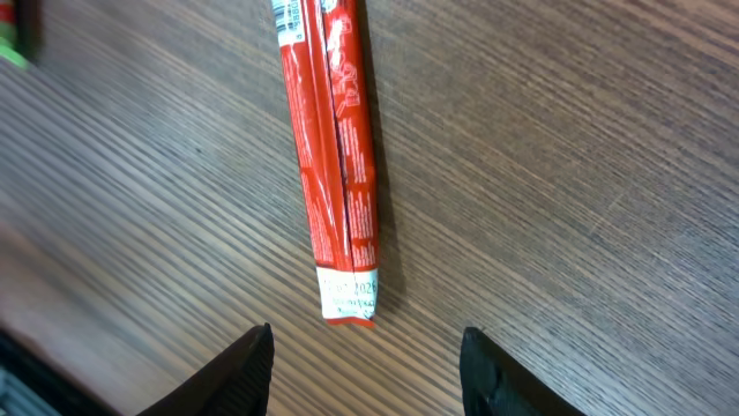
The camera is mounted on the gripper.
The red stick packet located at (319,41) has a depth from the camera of 12.5 cm.
